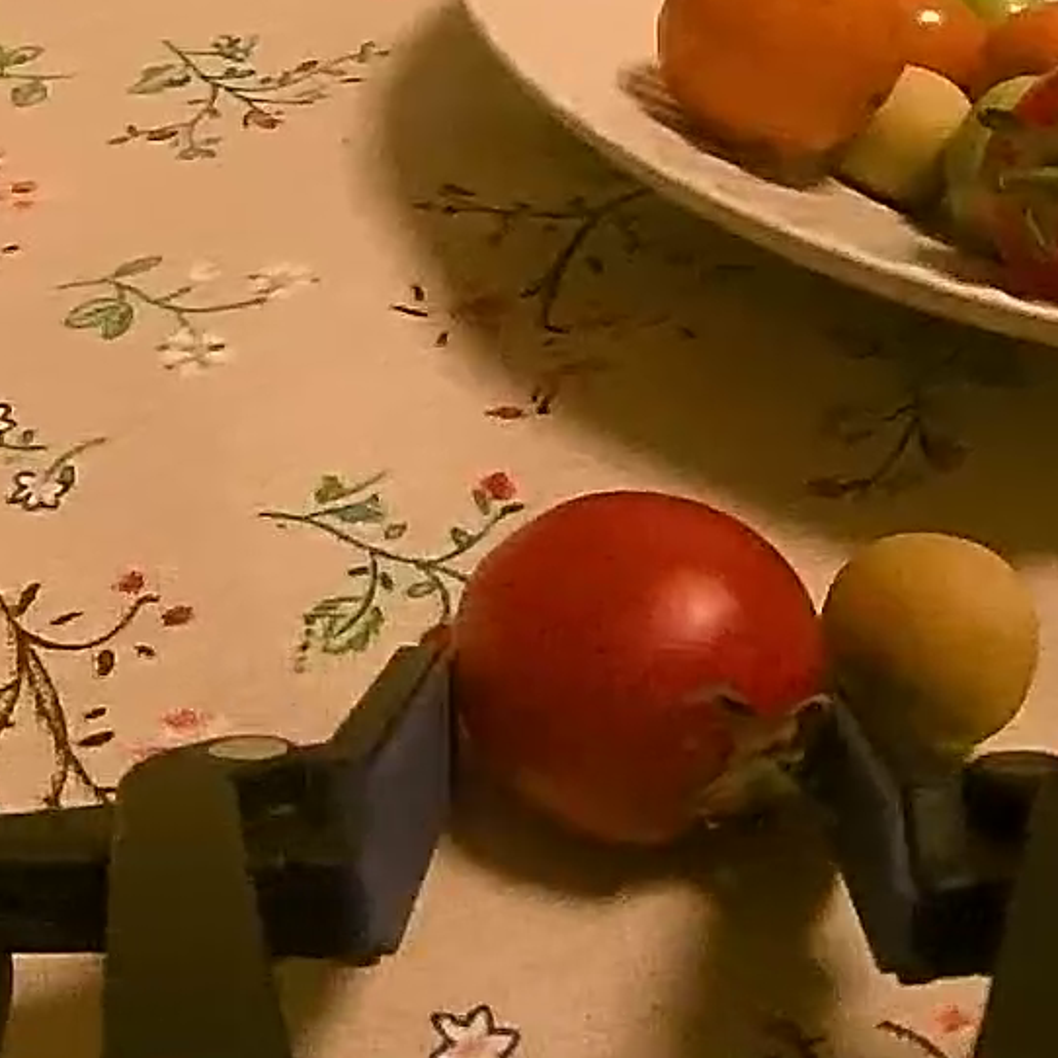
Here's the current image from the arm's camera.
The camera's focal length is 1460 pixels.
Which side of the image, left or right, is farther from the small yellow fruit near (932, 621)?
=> Left.
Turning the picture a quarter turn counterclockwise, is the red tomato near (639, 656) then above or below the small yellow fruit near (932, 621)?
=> Below.
